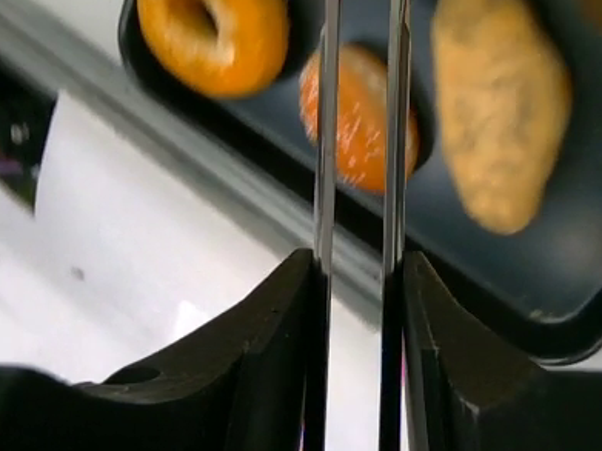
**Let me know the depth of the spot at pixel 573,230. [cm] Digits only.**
31.3

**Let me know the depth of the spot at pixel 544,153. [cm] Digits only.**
26.8

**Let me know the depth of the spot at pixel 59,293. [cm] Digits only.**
56.0

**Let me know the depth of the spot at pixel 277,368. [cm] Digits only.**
9.9

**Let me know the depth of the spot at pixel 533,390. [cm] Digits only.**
3.3

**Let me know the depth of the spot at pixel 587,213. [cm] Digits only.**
30.5

